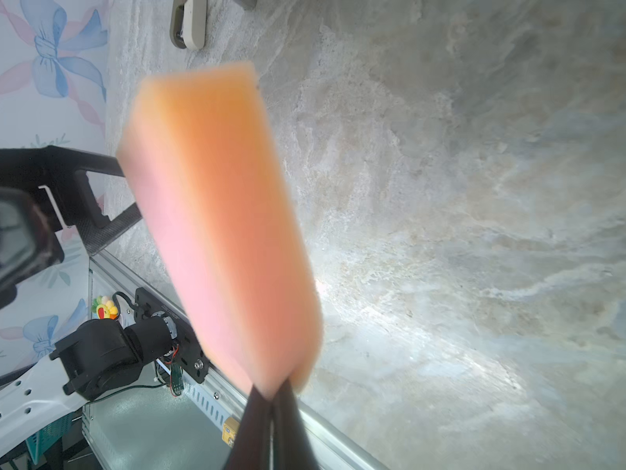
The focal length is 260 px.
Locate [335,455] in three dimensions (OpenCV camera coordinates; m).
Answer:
(0.024, 0.234, 0.305)

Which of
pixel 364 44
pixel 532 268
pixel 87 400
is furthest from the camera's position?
pixel 87 400

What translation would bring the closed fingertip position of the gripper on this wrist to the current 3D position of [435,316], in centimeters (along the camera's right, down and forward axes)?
(11.8, 1.5, 15.3)

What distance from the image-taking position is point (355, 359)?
0.282 m

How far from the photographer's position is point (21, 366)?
47.5cm

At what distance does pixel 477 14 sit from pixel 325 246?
0.669ft

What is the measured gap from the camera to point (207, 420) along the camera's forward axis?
398mm

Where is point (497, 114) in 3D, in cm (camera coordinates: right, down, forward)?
(13.0, -8.1, 21.3)

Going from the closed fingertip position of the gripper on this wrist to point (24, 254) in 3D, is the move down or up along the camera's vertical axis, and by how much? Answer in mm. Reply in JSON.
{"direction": "up", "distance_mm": 46}

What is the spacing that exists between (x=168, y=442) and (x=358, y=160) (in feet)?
1.864

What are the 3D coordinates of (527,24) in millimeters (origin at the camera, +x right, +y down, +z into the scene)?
(140, -132, 201)

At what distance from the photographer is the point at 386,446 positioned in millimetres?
278

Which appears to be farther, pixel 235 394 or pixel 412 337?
pixel 235 394

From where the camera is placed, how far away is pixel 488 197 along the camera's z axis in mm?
221

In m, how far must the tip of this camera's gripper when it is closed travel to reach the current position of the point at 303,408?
0.267

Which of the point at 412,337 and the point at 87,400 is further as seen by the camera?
the point at 87,400

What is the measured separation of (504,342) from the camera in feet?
0.748

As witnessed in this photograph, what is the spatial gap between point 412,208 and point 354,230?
0.177ft

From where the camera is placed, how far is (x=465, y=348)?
9.42 inches

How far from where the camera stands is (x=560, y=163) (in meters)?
0.203

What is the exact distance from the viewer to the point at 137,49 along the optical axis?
383 mm

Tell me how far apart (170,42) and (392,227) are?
38.2 centimetres

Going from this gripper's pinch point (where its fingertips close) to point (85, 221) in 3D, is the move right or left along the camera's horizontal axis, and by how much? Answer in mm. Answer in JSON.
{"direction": "left", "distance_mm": 129}

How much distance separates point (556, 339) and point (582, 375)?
0.079ft

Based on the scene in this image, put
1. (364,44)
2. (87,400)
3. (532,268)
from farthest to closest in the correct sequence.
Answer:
(87,400)
(364,44)
(532,268)

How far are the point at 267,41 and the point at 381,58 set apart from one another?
0.424 ft
